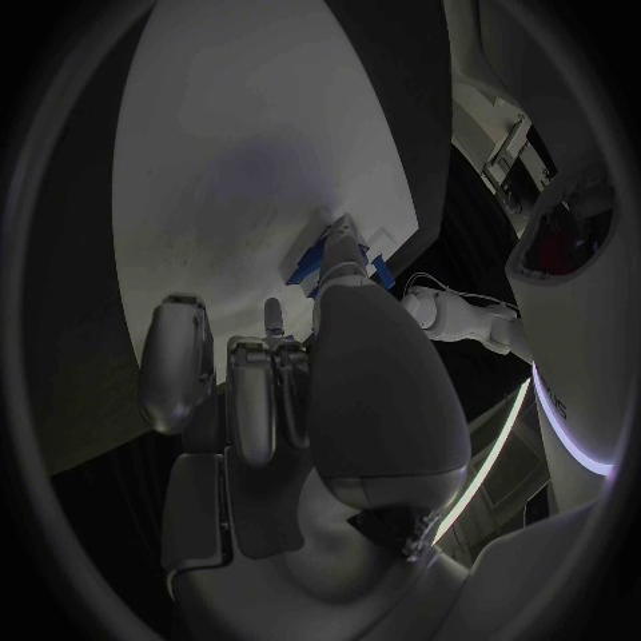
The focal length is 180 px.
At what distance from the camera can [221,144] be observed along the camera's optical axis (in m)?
0.054

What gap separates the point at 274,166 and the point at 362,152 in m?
0.062

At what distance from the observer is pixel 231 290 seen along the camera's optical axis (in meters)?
0.136

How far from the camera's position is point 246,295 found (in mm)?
154

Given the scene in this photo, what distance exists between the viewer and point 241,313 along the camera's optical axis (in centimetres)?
16.9

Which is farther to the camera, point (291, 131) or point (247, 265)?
point (247, 265)

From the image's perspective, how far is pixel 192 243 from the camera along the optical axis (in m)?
0.082

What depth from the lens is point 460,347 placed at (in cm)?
93.7

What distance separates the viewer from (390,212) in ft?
0.610

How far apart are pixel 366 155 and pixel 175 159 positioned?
0.368 feet

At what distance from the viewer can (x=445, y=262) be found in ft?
3.122

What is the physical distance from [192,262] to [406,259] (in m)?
0.518

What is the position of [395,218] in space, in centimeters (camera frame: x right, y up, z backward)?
(10.5, 10.6, -20.7)

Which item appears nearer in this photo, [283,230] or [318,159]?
[318,159]

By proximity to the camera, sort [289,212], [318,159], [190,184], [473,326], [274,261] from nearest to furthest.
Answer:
1. [190,184]
2. [318,159]
3. [289,212]
4. [274,261]
5. [473,326]

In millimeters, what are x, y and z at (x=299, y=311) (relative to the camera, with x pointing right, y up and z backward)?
(-23, 10, -270)

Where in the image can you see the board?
(318, 255)

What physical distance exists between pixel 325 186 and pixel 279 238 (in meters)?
0.044
